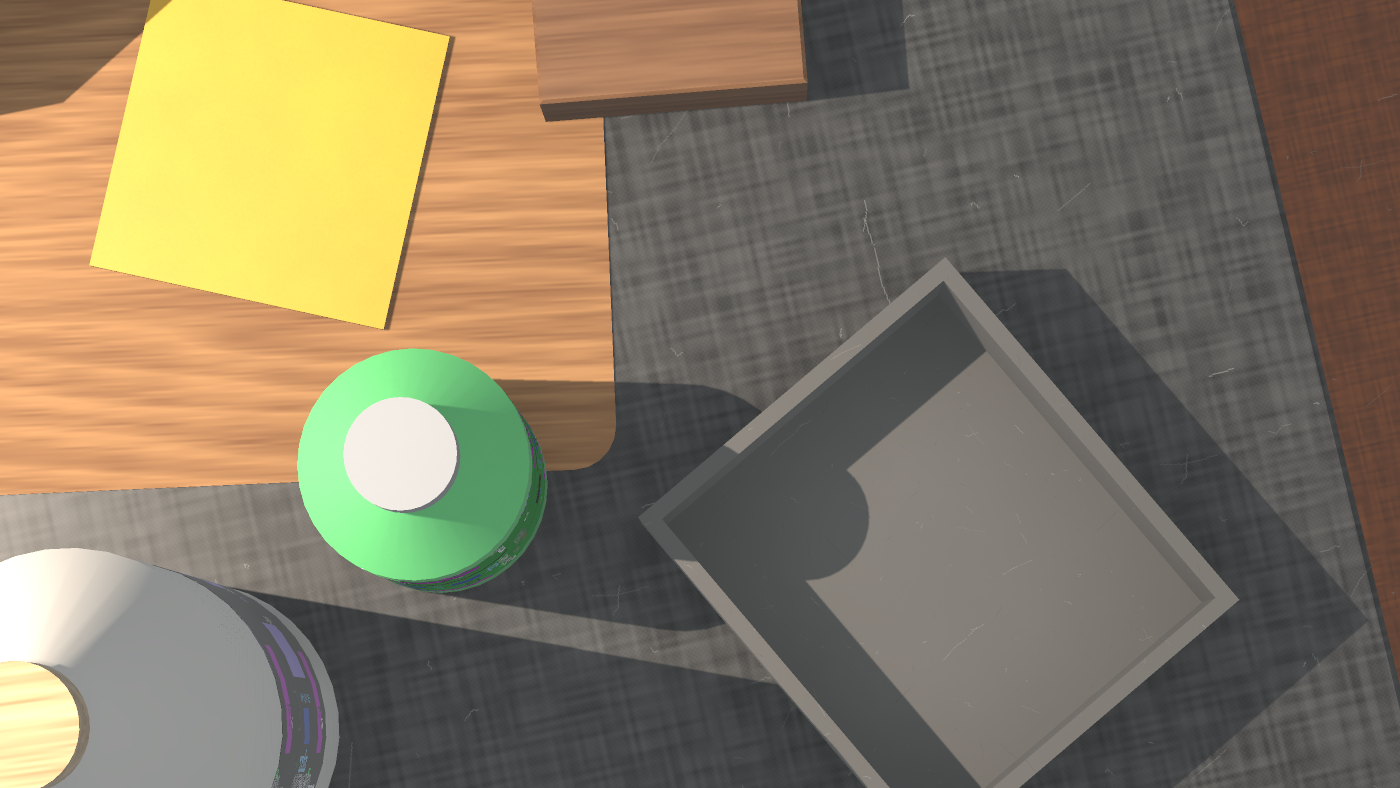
Q: How far does the camera sit from the bottle at (422, 471)?
A: Depth: 1.18 metres.
Q: Say the depth of the tray at (937, 551).
A: It's about 1.32 metres away.
Q: Tell me how far into the scene the tile at (271, 154) sits, measured from the camera.
A: 1.33 metres.
Q: what is distance of the spot at pixel (1033, 467) to the camera
A: 1.32 metres.
Q: what depth is the spot at pixel (673, 129) at
A: I'd estimate 1.33 metres.
Q: What is the depth value of the spot at pixel (894, 628)?
A: Around 1.32 metres.
Q: Tell me the distance between the camera and the spot at pixel (836, 389).
A: Looks like 1.32 metres.
Q: please estimate depth for the spot at pixel (470, 51)
A: The spot at pixel (470, 51) sits about 1.33 metres away.
